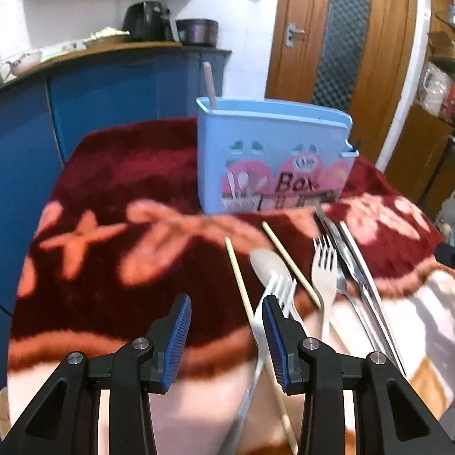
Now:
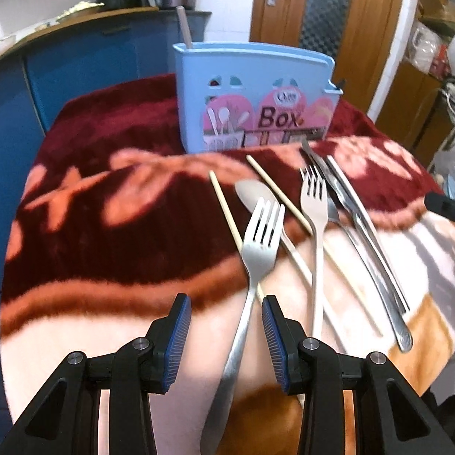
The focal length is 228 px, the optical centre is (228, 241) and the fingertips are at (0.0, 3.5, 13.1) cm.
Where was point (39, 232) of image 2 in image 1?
[53, 277]
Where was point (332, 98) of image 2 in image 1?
[348, 161]
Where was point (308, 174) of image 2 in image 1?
[320, 244]
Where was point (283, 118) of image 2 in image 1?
[300, 183]
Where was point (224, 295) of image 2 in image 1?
[233, 364]
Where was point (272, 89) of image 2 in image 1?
[292, 155]
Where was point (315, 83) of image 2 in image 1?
[333, 147]
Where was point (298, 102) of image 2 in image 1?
[316, 167]
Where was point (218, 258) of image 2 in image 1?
[229, 329]
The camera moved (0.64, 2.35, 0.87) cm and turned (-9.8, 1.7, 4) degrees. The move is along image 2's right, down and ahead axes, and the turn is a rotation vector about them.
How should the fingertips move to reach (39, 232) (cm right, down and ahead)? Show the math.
In image 1: (53, 277)
Lens distortion: too large to triangulate
Depth ≈ 15.0 cm
Right of the camera ≈ -16.8 cm
Down from the camera ≈ -0.8 cm
Offset = (right, down, depth) - fingertips = (-16.8, -0.8, 15.0) - (0.0, 3.5, 13.1) = (-16.8, -4.3, 1.9) cm
Is that point where the fingertips would close? no
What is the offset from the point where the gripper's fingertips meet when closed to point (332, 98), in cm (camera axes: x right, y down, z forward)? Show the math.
In image 1: (348, 161)
Lens distortion: too large to triangulate
Depth ≈ 20.8 cm
Right of the camera ≈ 12.2 cm
Down from the camera ≈ -16.8 cm
Offset = (right, down, depth) - fingertips = (12.2, -16.8, 20.8) - (0.0, 3.5, 13.1) = (12.2, -20.3, 7.7) cm
Is that point where the fingertips would close? no
